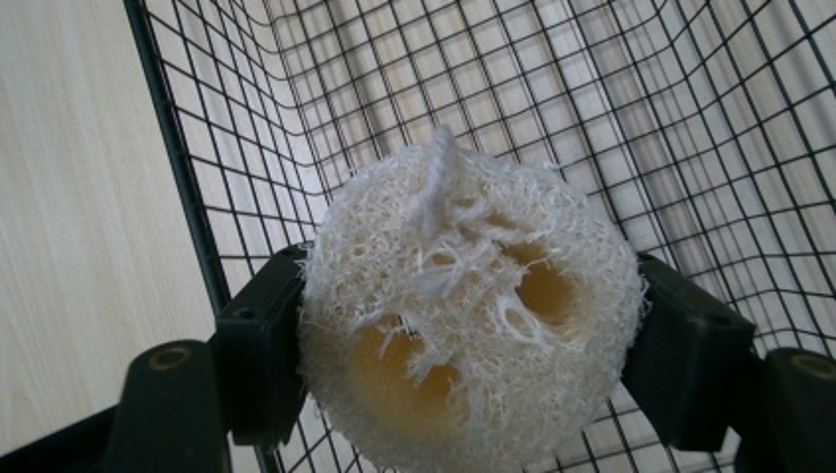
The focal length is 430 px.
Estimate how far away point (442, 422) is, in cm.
6.5
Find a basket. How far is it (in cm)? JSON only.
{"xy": [659, 93], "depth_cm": 15.6}
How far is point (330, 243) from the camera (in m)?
0.062
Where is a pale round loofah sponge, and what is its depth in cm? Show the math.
Location: (474, 290)
Edges: (310, 259), (618, 375)
Apparent span = √((618 - 310)² + (375 - 259)²) = 329 px
Real span ≈ 5.0 cm
Distance from the camera = focal length × real span / apparent span = 430 × 5.0 / 329 = 6.5 cm
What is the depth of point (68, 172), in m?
0.202
